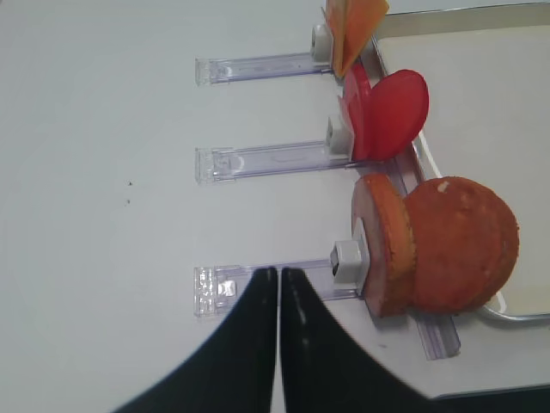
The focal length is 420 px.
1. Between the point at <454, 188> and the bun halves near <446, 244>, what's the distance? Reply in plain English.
About 4.0cm apart.
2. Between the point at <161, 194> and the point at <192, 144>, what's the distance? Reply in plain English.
About 6.5cm apart.
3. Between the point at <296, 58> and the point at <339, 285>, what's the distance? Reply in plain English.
About 28.4cm apart.
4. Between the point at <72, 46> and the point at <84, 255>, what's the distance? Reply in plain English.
About 30.5cm apart.
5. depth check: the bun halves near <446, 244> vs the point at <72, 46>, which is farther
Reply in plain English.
Farther: the point at <72, 46>
